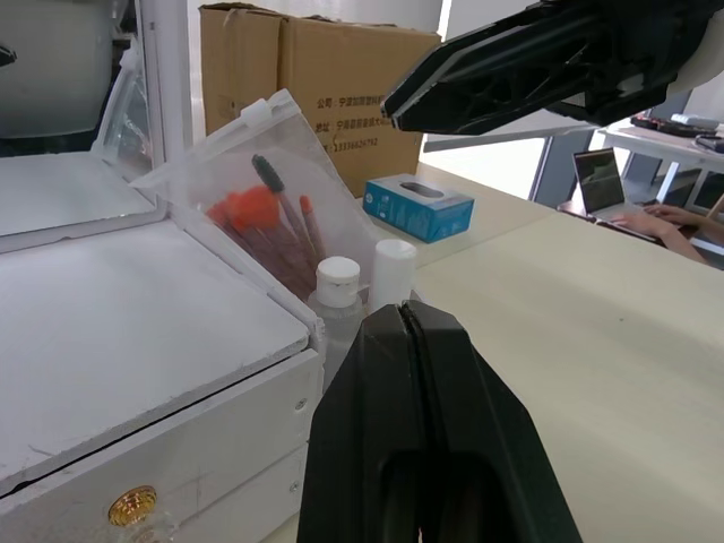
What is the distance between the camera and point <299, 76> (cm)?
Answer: 48.6 cm
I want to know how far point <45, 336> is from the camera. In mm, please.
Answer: 165 mm
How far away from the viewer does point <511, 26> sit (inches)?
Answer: 5.6 in
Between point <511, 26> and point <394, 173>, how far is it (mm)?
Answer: 552 mm
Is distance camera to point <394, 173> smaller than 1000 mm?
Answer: yes
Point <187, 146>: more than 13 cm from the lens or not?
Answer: yes
